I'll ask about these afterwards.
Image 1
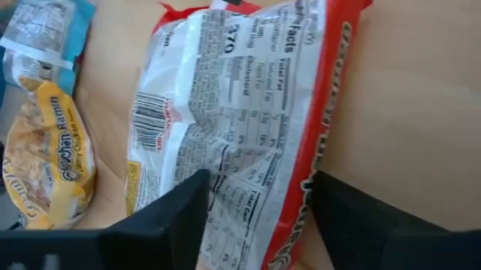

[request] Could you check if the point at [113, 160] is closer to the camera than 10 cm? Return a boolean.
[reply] false
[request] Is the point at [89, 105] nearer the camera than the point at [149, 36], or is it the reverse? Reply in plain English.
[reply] The point at [149, 36], by the look of it.
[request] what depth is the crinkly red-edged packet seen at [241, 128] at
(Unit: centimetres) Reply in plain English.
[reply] Its depth is about 9.3 cm.
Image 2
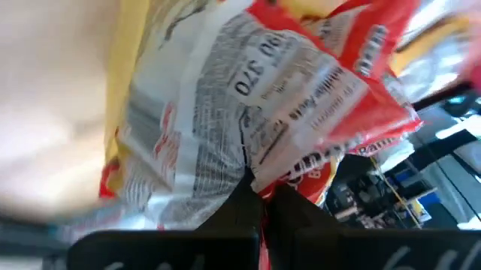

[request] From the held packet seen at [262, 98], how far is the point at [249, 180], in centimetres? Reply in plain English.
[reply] I get 3.2 cm.
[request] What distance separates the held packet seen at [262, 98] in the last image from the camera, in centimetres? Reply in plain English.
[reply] I'd say 9.3 cm.
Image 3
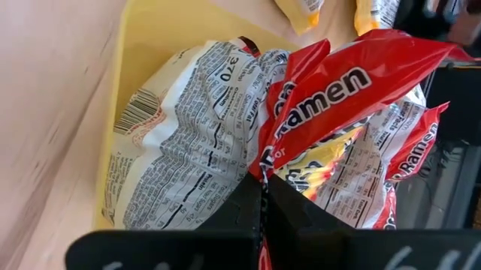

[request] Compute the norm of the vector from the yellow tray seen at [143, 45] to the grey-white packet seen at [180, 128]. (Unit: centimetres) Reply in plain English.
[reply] I get 7.6 cm.
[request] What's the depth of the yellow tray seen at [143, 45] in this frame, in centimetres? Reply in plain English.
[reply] About 15.4 cm.
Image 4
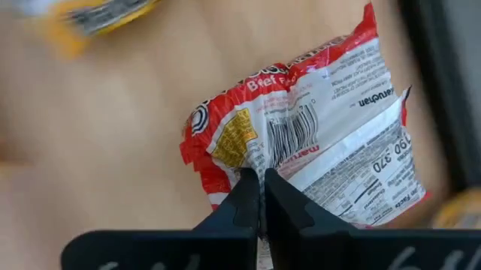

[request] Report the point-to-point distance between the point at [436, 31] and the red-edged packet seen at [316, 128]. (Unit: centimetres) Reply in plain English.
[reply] That's roughly 12.5 cm.
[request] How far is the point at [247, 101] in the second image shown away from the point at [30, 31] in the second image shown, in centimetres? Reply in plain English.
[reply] Close to 12.8 cm.
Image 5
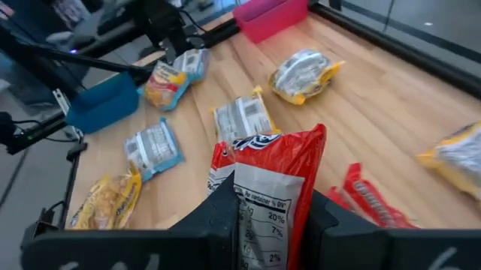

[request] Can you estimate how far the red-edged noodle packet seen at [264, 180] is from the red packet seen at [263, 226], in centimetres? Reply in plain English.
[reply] It comes to 1.4 cm.
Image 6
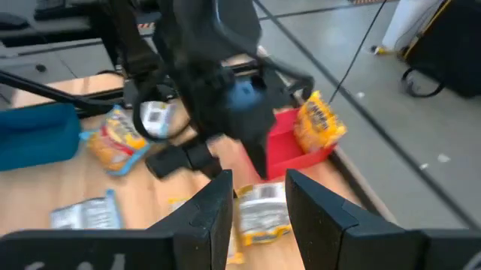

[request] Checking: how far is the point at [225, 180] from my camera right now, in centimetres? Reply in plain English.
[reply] Around 9.2 cm.
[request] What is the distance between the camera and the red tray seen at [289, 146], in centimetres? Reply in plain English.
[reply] Approximately 58.4 cm.
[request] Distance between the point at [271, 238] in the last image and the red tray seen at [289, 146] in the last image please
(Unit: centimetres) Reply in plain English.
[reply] Approximately 22.2 cm.
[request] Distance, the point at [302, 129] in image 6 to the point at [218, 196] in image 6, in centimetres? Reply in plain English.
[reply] Around 48.9 cm, point to point.
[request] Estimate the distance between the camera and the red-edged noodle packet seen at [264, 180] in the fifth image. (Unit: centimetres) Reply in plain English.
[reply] Approximately 7.8 cm.
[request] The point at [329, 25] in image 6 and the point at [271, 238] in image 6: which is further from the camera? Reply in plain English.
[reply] The point at [329, 25] in image 6 is the farther one.
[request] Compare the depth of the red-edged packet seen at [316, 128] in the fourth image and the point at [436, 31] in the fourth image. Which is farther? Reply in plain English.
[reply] The more distant is the point at [436, 31] in the fourth image.
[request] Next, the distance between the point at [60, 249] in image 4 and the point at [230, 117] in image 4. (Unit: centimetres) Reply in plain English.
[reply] About 13.3 cm, straight-line.
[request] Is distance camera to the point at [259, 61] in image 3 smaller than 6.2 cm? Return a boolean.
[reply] false
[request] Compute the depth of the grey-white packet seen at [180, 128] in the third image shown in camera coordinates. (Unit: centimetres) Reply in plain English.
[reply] The depth is 11.3 cm.
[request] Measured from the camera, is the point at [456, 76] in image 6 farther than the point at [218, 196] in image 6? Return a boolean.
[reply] true
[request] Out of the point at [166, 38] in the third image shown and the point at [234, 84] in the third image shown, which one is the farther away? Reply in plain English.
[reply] The point at [166, 38] in the third image shown.
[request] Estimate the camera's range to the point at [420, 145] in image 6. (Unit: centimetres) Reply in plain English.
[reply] Around 166.7 cm.
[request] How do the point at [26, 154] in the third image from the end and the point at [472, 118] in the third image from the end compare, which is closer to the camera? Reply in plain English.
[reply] Should be the point at [26, 154] in the third image from the end.
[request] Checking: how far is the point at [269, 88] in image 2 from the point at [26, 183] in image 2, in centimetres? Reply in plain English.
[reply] I get 25.3 cm.
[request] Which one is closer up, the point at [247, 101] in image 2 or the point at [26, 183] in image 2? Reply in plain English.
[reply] The point at [247, 101] in image 2.
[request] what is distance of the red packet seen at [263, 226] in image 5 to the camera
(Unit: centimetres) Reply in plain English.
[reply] About 7.6 cm from the camera.
